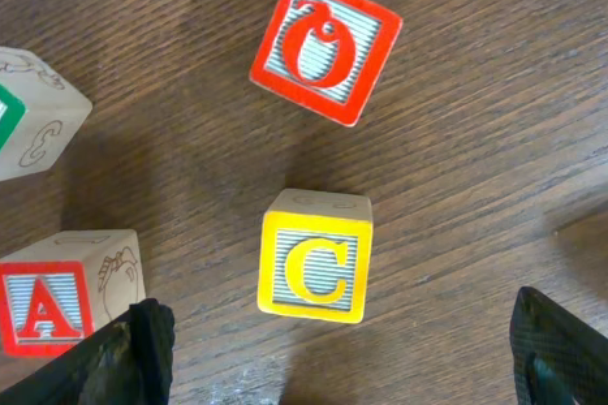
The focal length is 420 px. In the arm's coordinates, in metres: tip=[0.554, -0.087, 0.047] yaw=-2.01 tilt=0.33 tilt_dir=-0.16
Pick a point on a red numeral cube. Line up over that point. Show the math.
Red numeral cube: at (331, 33)
Where the gripper would land: (331, 284)
Gap right in the picture ~ 0.000 m
Gap up in the picture ~ 0.066 m
Picture right, in the arm's axes = (cos(yaw), sin(yaw)) = (cos(-2.01), sin(-2.01)) = (-0.425, -0.905)
Picture up, in the arm's axes = (-sin(yaw), cos(yaw)) = (0.905, -0.425)
Move = gap right * picture right + gap up * picture up = 0.000 * (-0.425, -0.905) + 0.066 * (0.905, -0.425) = (0.060, -0.028) m
Goal = tip + move = (0.554, -0.087) + (0.060, -0.028) = (0.614, -0.115) m
Length of the move = sqrt(0.060**2 + (-0.028)**2) = 0.066 m
Lined up already (within 0.02 m)? 0.066 >= 0.02, so no
